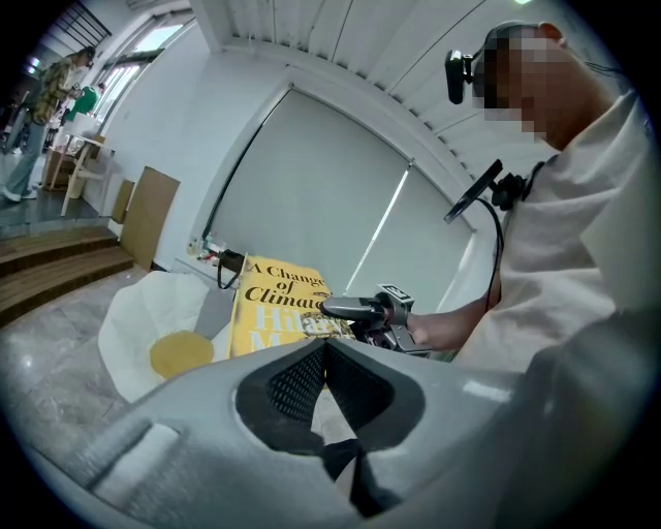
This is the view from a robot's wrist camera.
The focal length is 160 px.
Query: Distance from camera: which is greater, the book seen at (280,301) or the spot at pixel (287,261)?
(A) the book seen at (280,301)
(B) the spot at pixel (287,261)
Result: (B)
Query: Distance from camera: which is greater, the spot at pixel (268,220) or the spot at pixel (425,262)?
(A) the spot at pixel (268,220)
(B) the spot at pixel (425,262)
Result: (B)
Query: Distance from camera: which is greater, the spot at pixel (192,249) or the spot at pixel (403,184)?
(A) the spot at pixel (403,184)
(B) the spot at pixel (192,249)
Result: (A)
